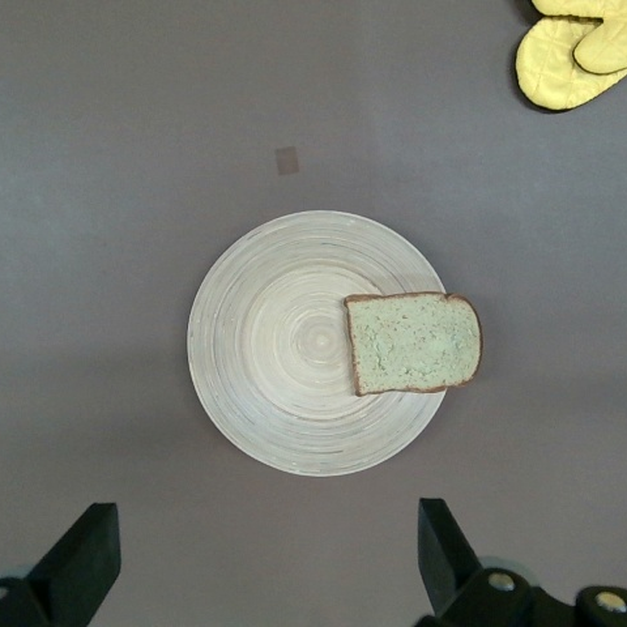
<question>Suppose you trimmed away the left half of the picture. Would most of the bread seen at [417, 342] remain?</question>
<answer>yes</answer>
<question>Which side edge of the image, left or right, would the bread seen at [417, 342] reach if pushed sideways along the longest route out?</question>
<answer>left</answer>
